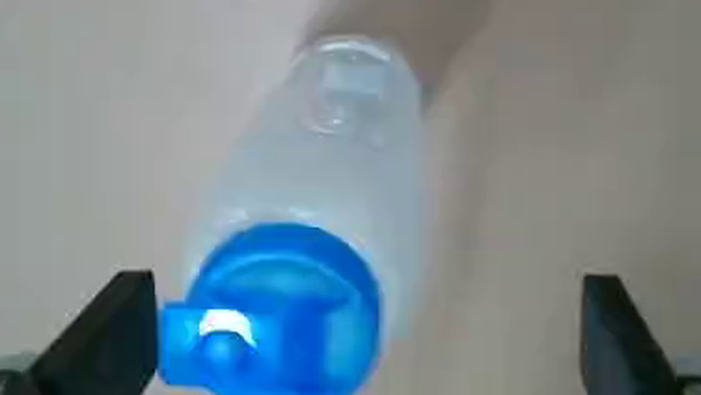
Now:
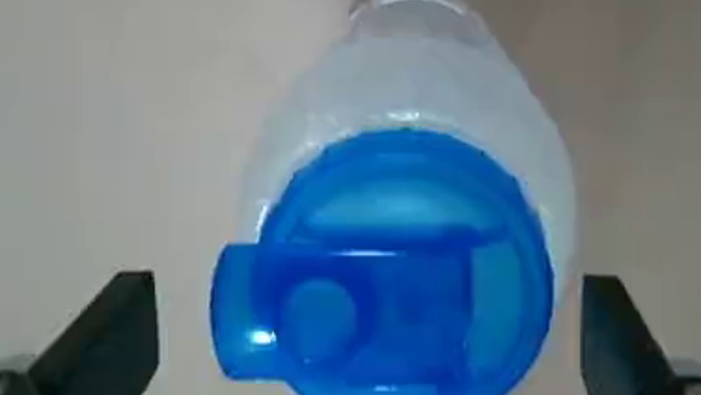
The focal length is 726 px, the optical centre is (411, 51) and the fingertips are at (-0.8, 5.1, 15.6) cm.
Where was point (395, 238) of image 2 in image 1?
[279, 302]
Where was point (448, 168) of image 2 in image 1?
[316, 257]
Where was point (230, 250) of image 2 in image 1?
[167, 308]
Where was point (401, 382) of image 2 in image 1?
[282, 390]
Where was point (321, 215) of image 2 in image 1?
[231, 284]
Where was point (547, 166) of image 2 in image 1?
[399, 241]
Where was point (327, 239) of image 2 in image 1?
[233, 301]
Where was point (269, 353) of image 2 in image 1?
[194, 374]
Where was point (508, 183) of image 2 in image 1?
[356, 266]
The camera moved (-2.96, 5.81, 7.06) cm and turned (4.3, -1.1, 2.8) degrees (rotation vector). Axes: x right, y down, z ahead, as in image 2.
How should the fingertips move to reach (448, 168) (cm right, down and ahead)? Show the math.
Same point in image 1: (316, 257)
Lens distortion: small
Without the rotation = (316, 257) rotated by (-4.3, 1.1, -2.8) degrees = (340, 321)
Parallax in y = 321 − 168 = 153 px
Pixels from centre = 321 − 51 = 270 px
Depth = (focal length × move down − pixels from centre × move ahead) / parallax = (726 × 5.81 − 270 × 7.06) / 153 = (4218.06 − 1906.2) / 153 = 2311.86 / 153 = 15.1 cm
Right of the camera = (x − centre x) × depth / focal length = (448 − 411) × 15.1 / 726 = 0.8 cm
Down from the camera = (y − centre y) × depth / focal length = (168 − 51) × 15.1 / 726 = 2.4 cm
From the fingertips = (right, down, depth) − fingertips = (0.8, 2.4, 15.1) − (-0.8, 5.1, 15.6) = (1.6, -2.7, -0.5) cm
Between the fingers? no
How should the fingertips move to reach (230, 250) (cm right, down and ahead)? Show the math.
Same point in image 1: (167, 308)
Lens distortion: small
Without the rotation = (167, 308) rotated by (-4.3, 1.1, -2.8) degrees = (190, 381)
Parallax in y = 381 − 250 = 131 px
Pixels from centre = 381 − 51 = 330 px
Depth = (focal length × move down − pixels from centre × move ahead) / parallax = (726 × 5.81 − 330 × 7.06) / 131 = (4218.06 − 2329.8) / 131 = 1888.26 / 131 = 14.4 cm
Right of the camera = (x − centre x) × depth / focal length = (230 − 411) × 14.4 / 726 = -3.6 cm
Down from the camera = (y − centre y) × depth / focal length = (250 − 51) × 14.4 / 726 = 3.9 cm
From the fingertips = (right, down, depth) − fingertips = (-3.6, 3.9, 14.4) − (-0.8, 5.1, 15.6) = (-2.8, -1.2, -1.2) cm
Between the fingers? maybe
